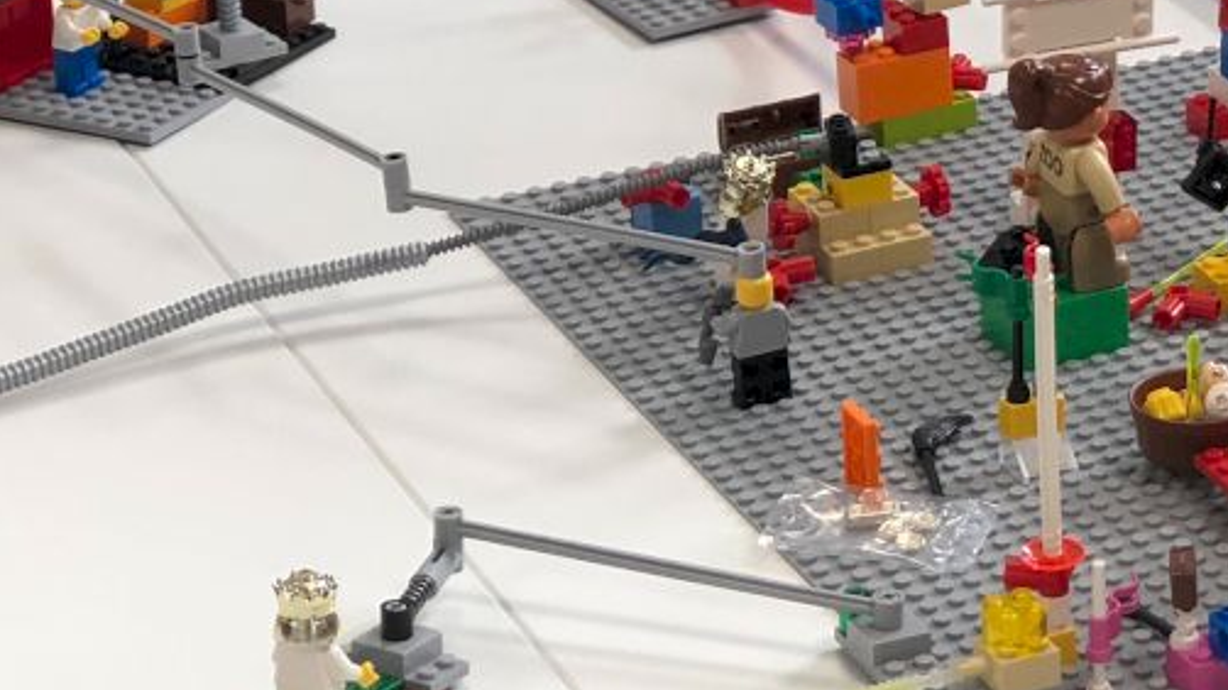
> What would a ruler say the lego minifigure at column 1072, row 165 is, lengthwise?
0.07 m
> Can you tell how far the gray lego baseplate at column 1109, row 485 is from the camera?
1.58 m
